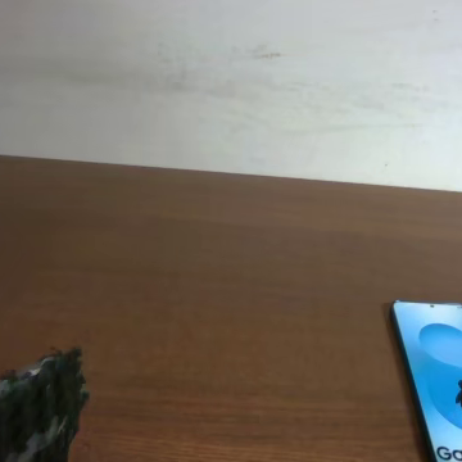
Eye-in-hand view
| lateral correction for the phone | 5.3 inches right |
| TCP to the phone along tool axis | 7.7 inches |
